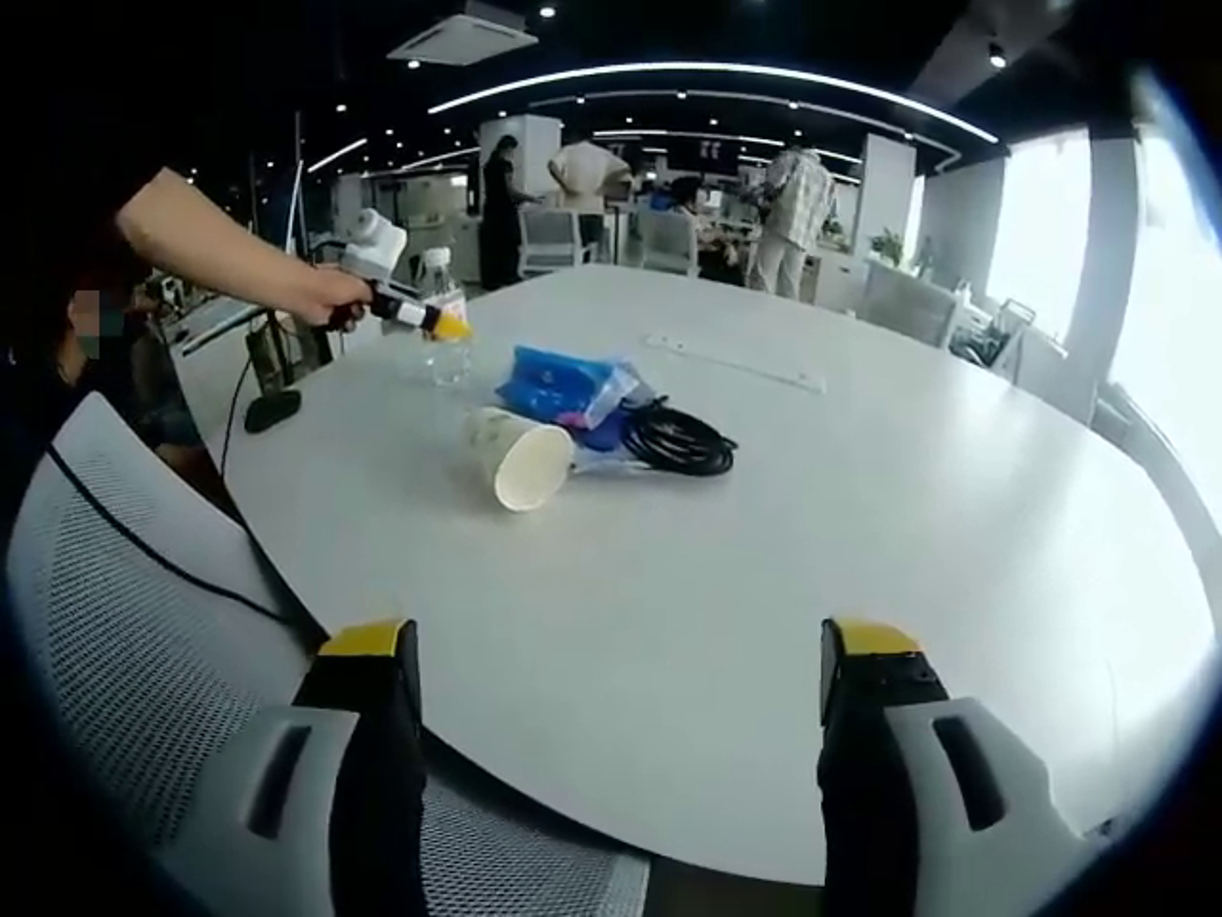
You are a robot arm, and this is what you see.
> For a viewer looking at a mirror reflection of this photo, which item sits on the right-hand side, the paper cup or the thin white strip?
The paper cup
> Shove the thin white strip away from the paper cup: does it go right or left in this picture?
Right
> Suppose we store range-from-camera for the thin white strip and the paper cup. Which gets the minimum of the two ranges, the paper cup or the thin white strip?
The paper cup
> A robot reported the thin white strip as the less distant object compared with the paper cup. Was that report accurate?
No
